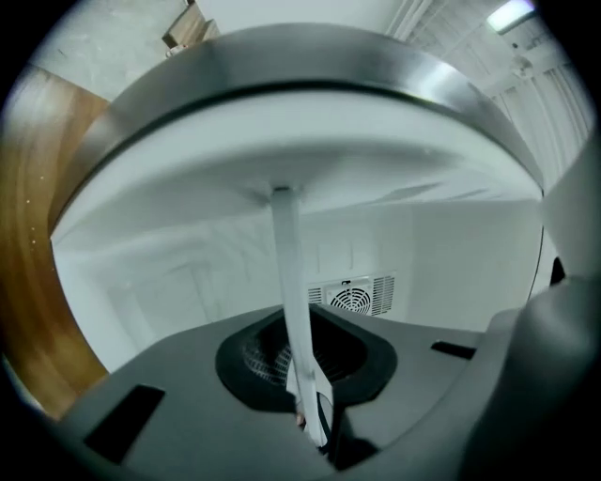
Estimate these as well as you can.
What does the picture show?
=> A fisheye view from a gripper camera looks into a white-lined compartment with a metal rim and a round fan grille, with a wooden surface off to the left.
Is the back-wall fan vent near (349, 297) nearer than 4.2 inches to the camera or not? (Y/N)
=> N
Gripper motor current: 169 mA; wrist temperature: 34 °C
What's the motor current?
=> 169 mA
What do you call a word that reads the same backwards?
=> A palindrome
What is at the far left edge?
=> It's a brown wooden surface.
In the actual world, the back-wall fan vent near (349, 297) is how far from the surface at (272, 258) in inches?
=> 6.1
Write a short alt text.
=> Gripper reaching into a white, metal-rimmed compartment
